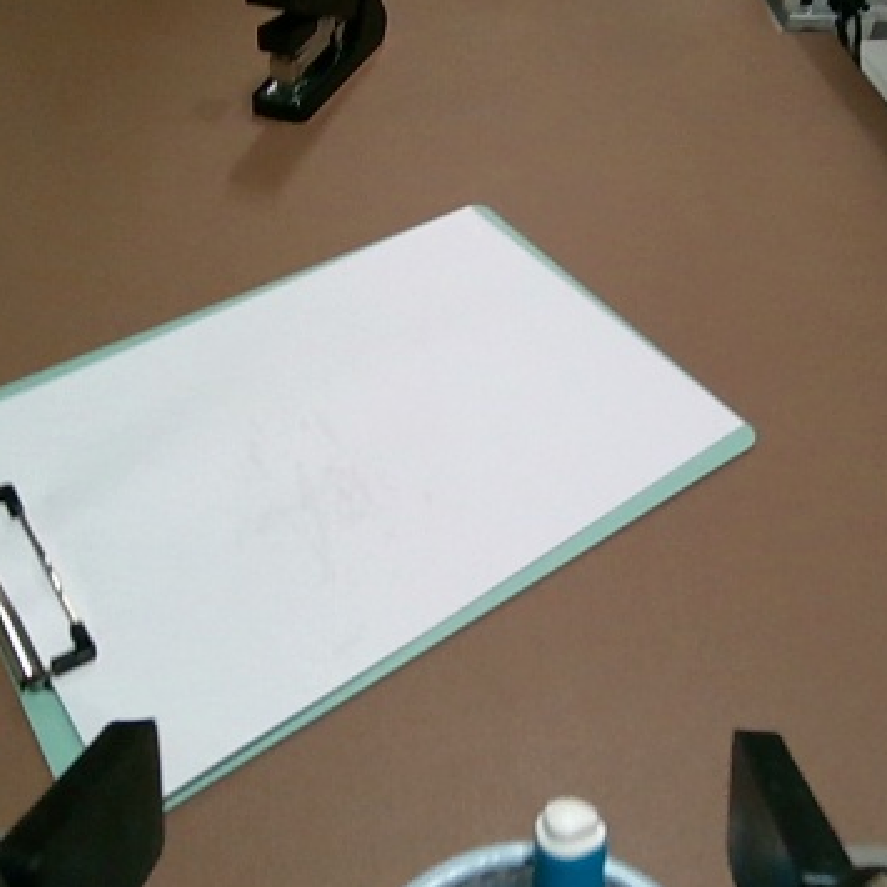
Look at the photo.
The lateral correction needed for the blue marker is to the right.
Along the tool axis, the blue marker sits beyond the tool tip by 1.1 in.
To line the gripper up with the blue marker in its own frame, it must move 1.2 in down.
